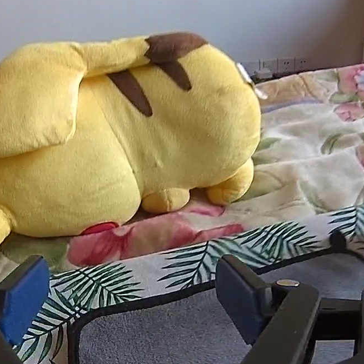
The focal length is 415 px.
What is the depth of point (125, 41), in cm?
47.8
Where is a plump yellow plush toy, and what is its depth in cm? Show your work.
Position in the image: (115, 144)
Endpoints: (44, 42), (98, 230)
Size in pixels = sqrt((98 - 44)^2 + (230 - 42)^2) = 196 px
Physical size ≈ 22.9 cm
Depth = focal length * physical size / size in pixels = 415 * 22.9 / 196 = 48.5 cm
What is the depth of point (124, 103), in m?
0.48
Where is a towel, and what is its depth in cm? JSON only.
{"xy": [187, 330], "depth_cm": 31.9}
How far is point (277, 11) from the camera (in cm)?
146.9
